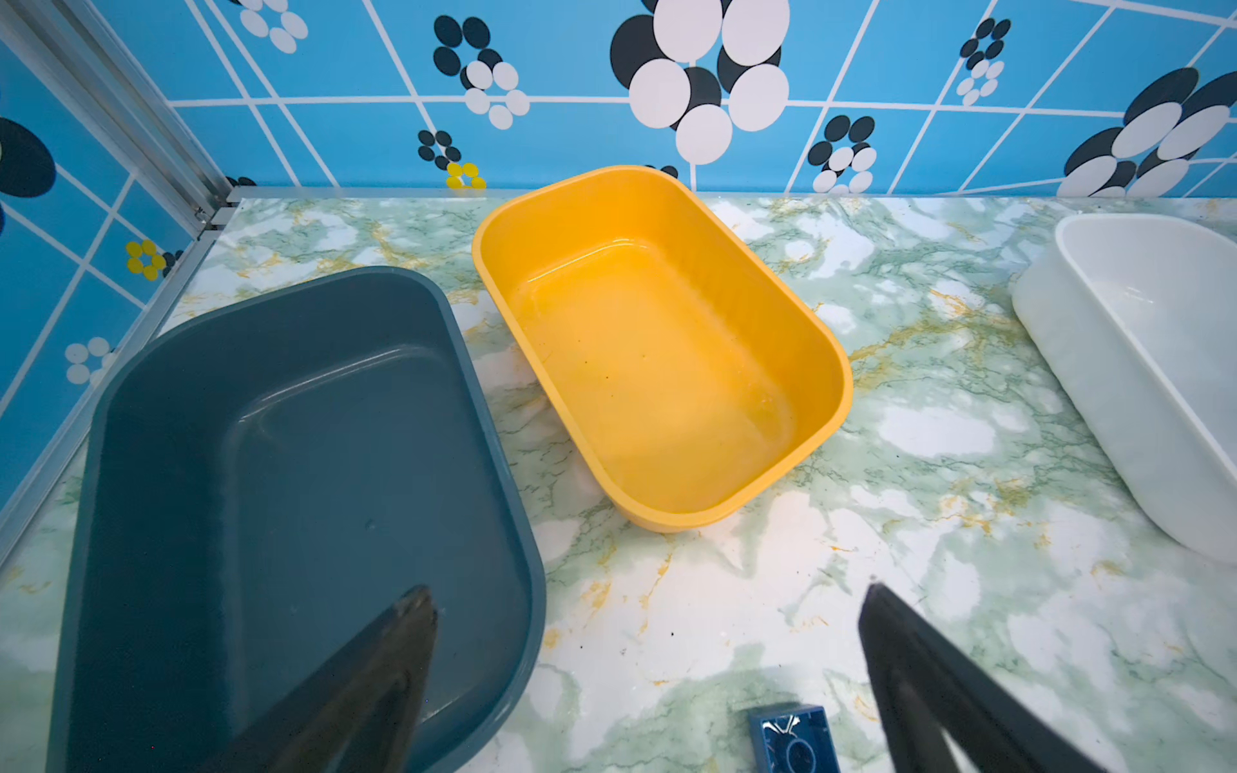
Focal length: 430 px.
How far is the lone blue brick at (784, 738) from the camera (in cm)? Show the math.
Real size: about 3.5 cm
Edges: (752, 738), (831, 738)
Size in the image = 831 - 752 = 79 px
Depth = focal length * real size / size in the image = 430 * 3.5 / 79 = 19.1 cm
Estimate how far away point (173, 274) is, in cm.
37.2
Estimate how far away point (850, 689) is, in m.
0.224
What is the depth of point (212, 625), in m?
0.216
